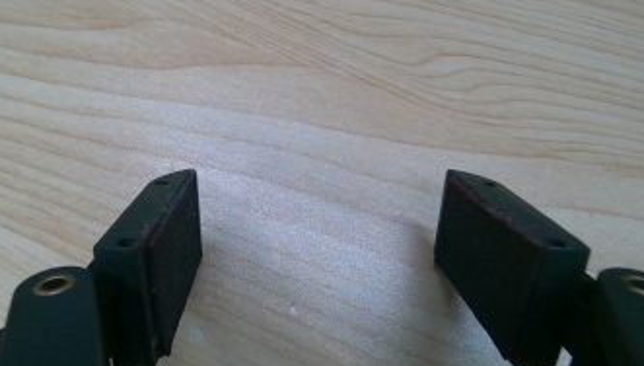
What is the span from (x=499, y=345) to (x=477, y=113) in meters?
0.081

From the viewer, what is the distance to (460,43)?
5.99 inches

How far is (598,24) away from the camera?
0.535 ft

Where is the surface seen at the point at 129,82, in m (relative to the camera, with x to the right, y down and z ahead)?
(-0.062, -0.032, 0.132)

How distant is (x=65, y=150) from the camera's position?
118mm

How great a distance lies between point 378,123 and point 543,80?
0.060 m

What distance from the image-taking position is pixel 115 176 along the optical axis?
0.115m

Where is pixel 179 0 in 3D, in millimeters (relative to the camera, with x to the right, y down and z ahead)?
(-52, -67, 152)

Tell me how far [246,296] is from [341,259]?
0.085 feet

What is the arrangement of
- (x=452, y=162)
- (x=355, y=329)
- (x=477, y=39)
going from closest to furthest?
(x=355, y=329) < (x=452, y=162) < (x=477, y=39)

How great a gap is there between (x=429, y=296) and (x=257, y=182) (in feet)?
0.177

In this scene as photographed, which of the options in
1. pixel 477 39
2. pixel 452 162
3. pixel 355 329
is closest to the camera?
pixel 355 329

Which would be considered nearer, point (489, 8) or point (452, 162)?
point (452, 162)

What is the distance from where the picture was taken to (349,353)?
9.9 centimetres

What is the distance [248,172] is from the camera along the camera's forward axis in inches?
4.72

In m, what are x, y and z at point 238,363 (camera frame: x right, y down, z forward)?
(-0.019, 0.041, 0.095)

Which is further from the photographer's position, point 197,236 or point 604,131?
point 604,131

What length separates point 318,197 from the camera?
118 millimetres

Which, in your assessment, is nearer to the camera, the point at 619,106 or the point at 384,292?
the point at 384,292

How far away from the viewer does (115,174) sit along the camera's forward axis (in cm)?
11.6

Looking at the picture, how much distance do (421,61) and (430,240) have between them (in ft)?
0.212

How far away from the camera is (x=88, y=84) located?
0.130m

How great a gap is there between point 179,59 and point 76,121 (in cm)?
3.9
